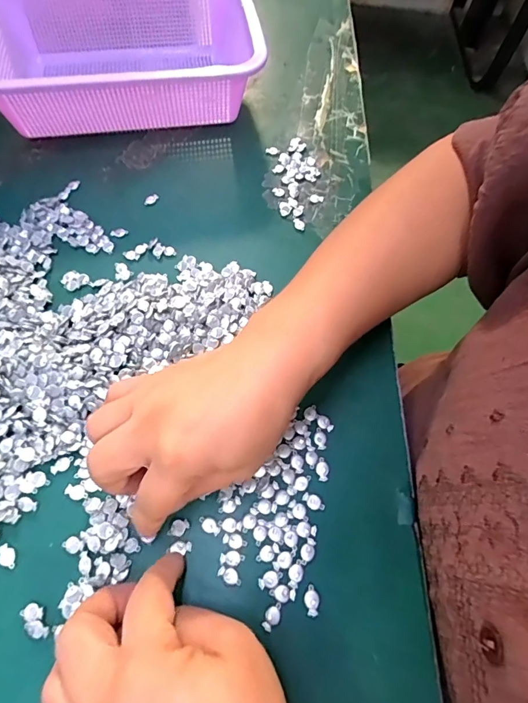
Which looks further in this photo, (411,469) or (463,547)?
(411,469)

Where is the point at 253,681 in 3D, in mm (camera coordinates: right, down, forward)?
(-4, 135, 185)

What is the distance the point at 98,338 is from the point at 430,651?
0.893 ft

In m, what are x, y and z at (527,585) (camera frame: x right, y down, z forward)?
(0.104, 0.092, 0.177)

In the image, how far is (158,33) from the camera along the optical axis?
1.456 ft

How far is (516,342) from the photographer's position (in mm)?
215

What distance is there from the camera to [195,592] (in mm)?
250

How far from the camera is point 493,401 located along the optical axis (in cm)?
21.0

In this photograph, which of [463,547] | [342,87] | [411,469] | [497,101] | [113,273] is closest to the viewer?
[463,547]

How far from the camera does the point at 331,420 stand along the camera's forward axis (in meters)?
0.295

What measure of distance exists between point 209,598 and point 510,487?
0.169 meters

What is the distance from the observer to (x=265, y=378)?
0.740 feet

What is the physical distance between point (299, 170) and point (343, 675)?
0.378 metres

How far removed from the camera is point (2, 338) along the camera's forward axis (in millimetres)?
286

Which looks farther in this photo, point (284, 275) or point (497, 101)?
point (497, 101)

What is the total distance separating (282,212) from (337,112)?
0.534 feet

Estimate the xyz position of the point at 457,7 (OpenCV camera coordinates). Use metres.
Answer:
(0.920, -1.637, 1.906)

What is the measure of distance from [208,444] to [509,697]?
0.500 feet

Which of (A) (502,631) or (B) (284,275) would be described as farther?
(B) (284,275)

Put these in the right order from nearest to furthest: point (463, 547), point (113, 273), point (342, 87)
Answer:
point (463, 547)
point (113, 273)
point (342, 87)

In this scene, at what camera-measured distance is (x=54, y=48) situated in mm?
433

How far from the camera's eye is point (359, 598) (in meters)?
0.253

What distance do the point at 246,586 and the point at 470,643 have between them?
4.52 inches
